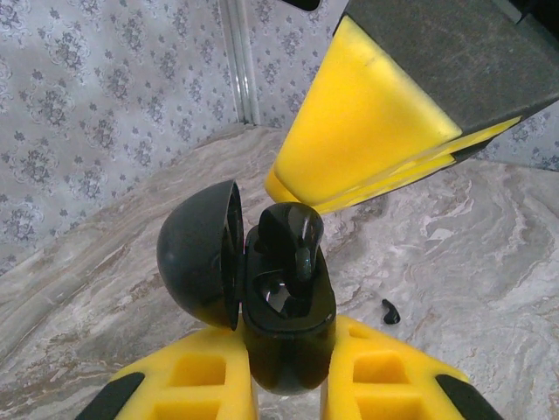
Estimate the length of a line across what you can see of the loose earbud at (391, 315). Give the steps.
Physical size ~ 2.1 cm
Edge pixels: (390, 302), (392, 323)
Apparent size = sqrt((392 - 390)**2 + (323 - 302)**2) = 21 px
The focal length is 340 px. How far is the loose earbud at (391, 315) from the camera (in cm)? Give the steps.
Distance from the camera = focal length * physical size / apparent size = 340 * 2.1 / 21 = 34.0 cm
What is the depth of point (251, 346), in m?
0.070
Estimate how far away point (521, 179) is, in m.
0.534
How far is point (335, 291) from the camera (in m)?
0.387
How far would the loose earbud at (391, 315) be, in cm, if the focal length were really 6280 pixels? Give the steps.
Distance from the camera = focal length * physical size / apparent size = 6280 * 2.1 / 21 = 628.0 cm
